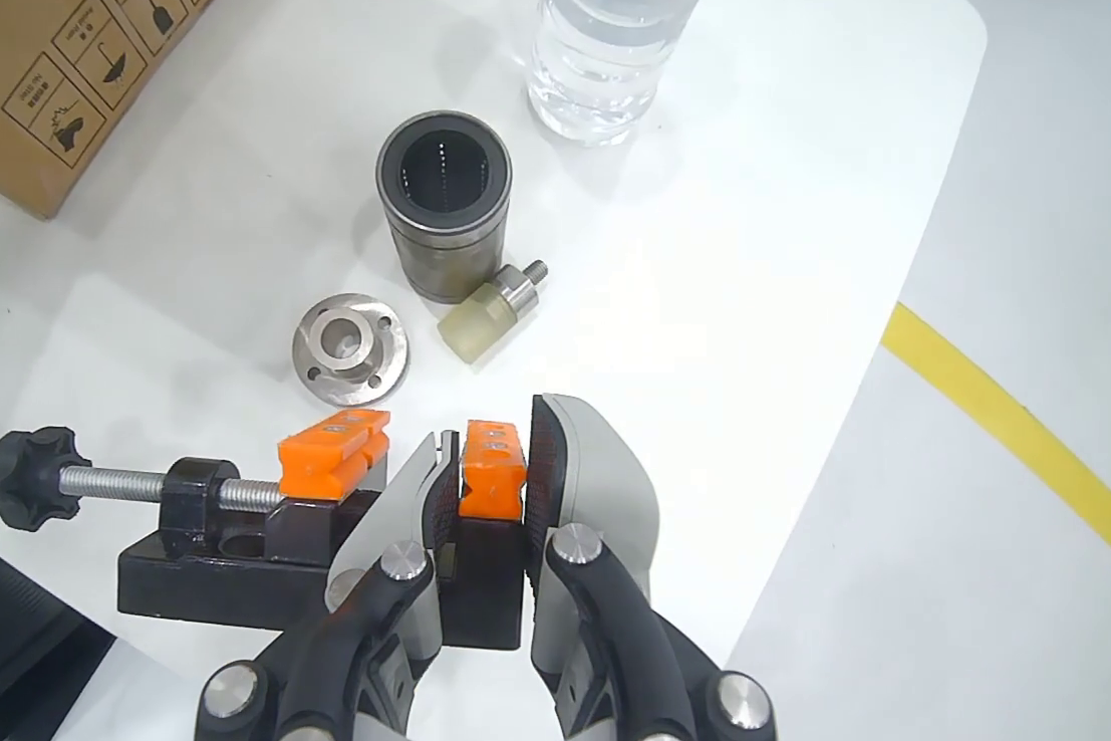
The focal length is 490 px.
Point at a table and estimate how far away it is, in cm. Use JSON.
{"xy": [760, 274], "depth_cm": 26.3}
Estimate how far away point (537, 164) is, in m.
0.26
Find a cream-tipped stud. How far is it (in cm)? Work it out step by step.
Location: (490, 311)
Opposite edges: (451, 348), (543, 263)
Size in the image = sqrt((543 - 451)**2 + (348 - 263)**2) = 125 px
Physical size ~ 6.3 cm
Depth = focal length * physical size / size in the image = 490 * 6.3 / 125 = 24.7 cm
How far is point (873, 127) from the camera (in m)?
0.28
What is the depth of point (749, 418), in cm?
25.3
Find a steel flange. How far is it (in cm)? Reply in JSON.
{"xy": [351, 359], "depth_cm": 22.2}
